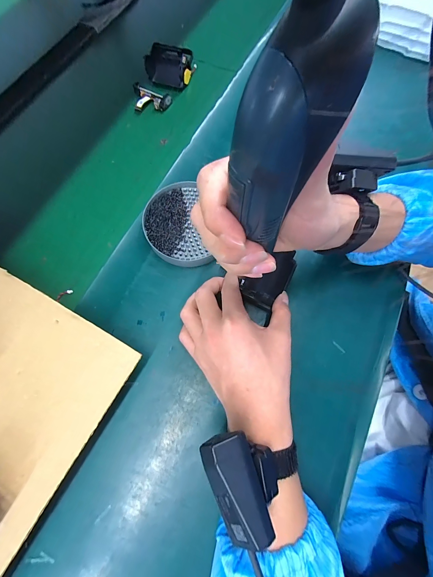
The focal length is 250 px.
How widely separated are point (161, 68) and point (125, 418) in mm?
534

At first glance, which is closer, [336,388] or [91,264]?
[336,388]

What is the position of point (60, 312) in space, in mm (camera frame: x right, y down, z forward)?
(-158, 24, 255)

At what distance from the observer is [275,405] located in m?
0.22

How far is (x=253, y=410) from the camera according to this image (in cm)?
22.1

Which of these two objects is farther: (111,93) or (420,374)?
(111,93)

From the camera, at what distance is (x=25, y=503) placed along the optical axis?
0.657 ft

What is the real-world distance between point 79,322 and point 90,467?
0.480 ft

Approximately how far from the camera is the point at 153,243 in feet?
1.04

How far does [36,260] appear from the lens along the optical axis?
1.090ft

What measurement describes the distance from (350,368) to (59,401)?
30.6 cm

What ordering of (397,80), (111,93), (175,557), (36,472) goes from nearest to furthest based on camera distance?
(36,472), (175,557), (397,80), (111,93)

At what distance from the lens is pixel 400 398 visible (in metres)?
0.36

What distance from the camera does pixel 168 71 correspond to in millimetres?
427

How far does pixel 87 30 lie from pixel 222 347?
0.64 metres

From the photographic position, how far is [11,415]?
222 millimetres

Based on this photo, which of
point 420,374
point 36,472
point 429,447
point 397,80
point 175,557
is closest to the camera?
point 36,472

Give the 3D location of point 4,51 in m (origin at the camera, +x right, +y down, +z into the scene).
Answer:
(-0.479, -0.537, 0.571)

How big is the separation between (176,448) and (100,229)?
0.29m

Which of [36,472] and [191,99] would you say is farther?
[191,99]

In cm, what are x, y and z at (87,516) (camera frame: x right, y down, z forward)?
(-12.6, 22.2, 24.5)

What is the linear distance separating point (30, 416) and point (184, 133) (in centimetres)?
42.7

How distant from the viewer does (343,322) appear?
1.015ft
